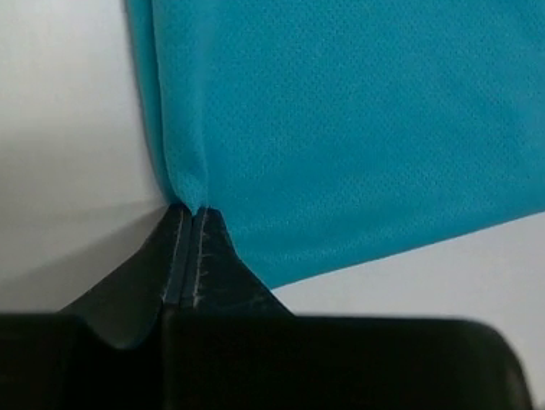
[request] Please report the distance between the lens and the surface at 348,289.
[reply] 7 inches
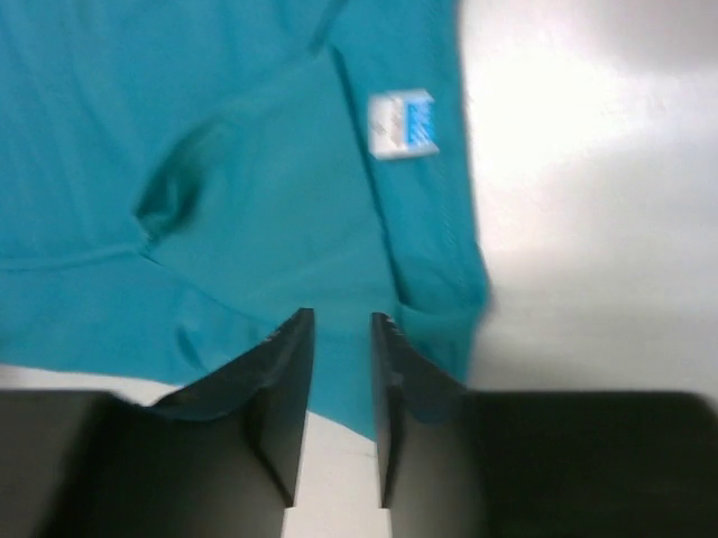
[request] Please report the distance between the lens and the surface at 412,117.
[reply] 8 inches
